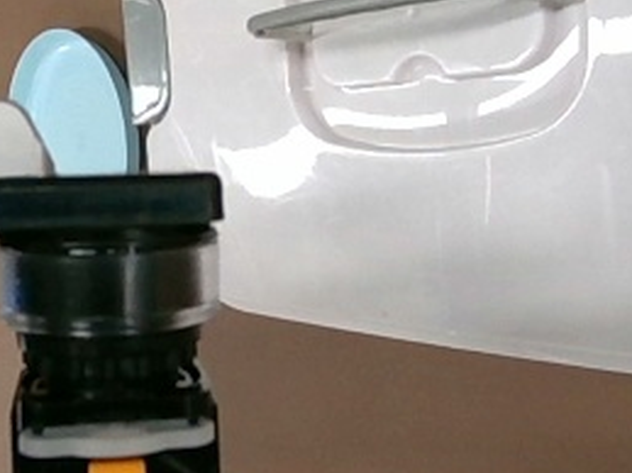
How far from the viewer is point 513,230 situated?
32.4 cm

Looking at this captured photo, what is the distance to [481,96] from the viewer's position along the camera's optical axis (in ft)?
1.064

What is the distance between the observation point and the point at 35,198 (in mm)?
114

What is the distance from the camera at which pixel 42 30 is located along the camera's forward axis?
77.1 centimetres

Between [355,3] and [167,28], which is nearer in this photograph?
[355,3]

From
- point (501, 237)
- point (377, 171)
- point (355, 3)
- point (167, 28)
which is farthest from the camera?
point (167, 28)

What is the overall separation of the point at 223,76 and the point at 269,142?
0.039 meters

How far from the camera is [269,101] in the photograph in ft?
1.277

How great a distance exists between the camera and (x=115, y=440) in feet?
0.402

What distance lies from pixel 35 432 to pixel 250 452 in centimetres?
55.5

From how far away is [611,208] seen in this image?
0.299 m

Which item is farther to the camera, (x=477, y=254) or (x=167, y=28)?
(x=167, y=28)

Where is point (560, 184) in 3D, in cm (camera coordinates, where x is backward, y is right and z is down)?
(-31.0, 7.5, -1.7)

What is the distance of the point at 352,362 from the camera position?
1.907 ft

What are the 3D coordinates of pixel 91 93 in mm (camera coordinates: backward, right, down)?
(-708, -173, -110)

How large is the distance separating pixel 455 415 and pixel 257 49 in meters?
0.248

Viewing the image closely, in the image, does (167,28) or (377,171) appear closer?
(377,171)

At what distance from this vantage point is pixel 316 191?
38.1 centimetres

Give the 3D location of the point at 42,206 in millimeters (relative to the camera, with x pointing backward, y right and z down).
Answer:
(-114, -34, -4)

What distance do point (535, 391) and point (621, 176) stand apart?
22.4 cm

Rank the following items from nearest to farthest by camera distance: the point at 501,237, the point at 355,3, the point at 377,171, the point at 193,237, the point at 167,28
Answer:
the point at 193,237 → the point at 355,3 → the point at 501,237 → the point at 377,171 → the point at 167,28

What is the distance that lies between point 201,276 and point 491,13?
8.67 inches
